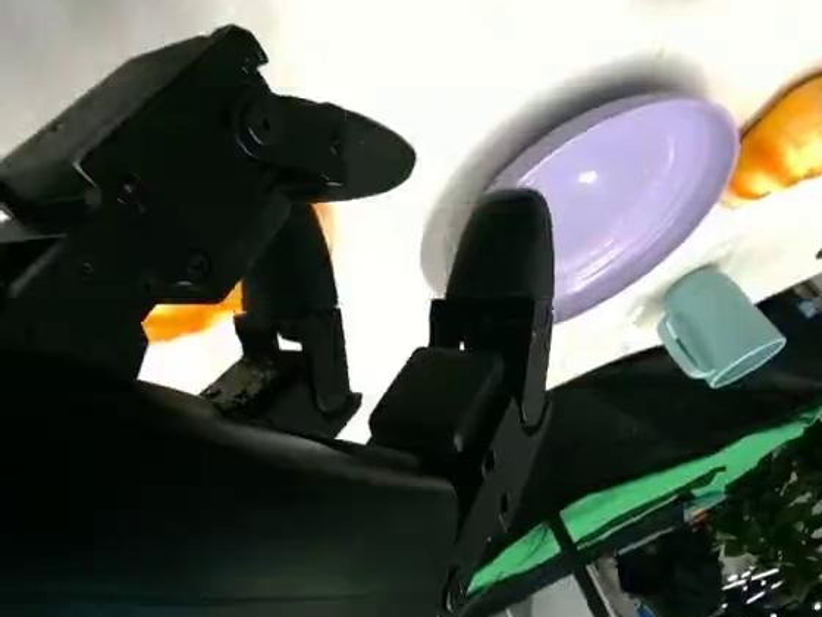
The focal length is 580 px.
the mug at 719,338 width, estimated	111 millimeters
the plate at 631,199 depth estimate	370 millimeters
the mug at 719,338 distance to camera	502 millimeters
